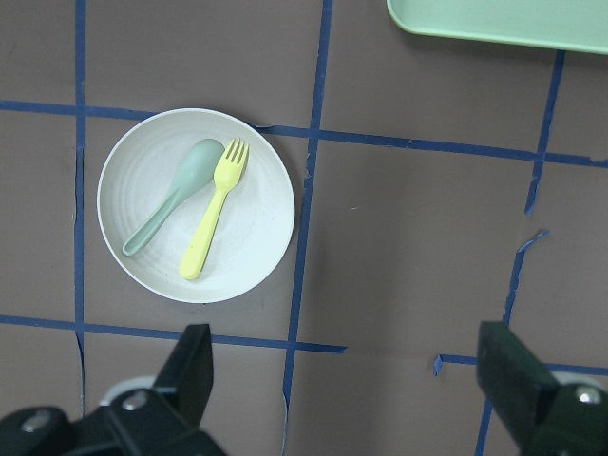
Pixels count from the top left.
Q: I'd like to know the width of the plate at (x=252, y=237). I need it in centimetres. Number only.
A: 19.6
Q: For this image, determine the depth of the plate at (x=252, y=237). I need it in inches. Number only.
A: 18.7
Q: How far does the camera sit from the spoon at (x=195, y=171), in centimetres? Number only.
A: 44.6
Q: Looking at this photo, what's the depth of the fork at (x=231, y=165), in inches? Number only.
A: 17.5
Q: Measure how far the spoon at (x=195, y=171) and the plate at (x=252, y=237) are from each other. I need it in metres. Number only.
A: 0.091
